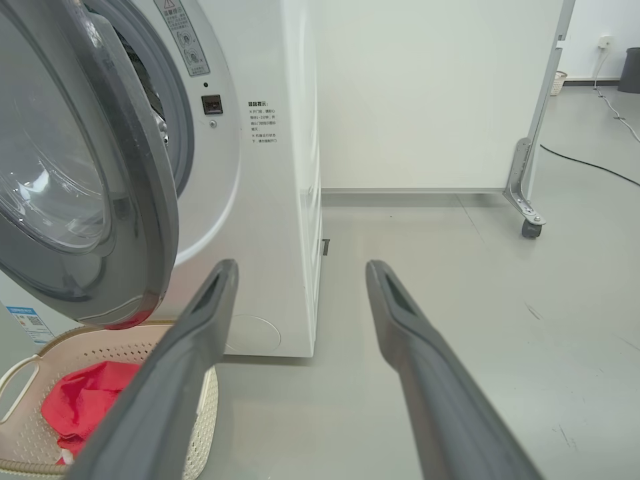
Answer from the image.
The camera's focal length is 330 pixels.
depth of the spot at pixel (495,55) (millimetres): 851
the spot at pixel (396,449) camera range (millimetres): 491
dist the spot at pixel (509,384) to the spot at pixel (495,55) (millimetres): 766
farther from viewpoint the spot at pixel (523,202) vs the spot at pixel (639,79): spot at pixel (639,79)
